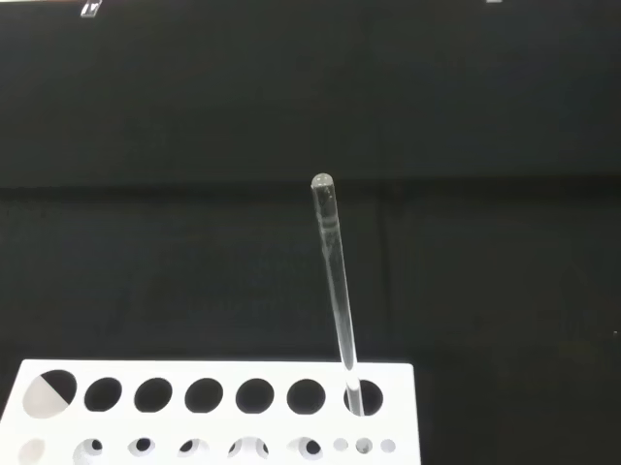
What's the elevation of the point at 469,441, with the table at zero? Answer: Its height is 0.0 cm.
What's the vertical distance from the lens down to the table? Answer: The camera is at 39.7 cm.
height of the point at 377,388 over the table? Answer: Its height is 8.1 cm.
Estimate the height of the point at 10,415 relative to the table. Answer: It's 8.6 cm up.
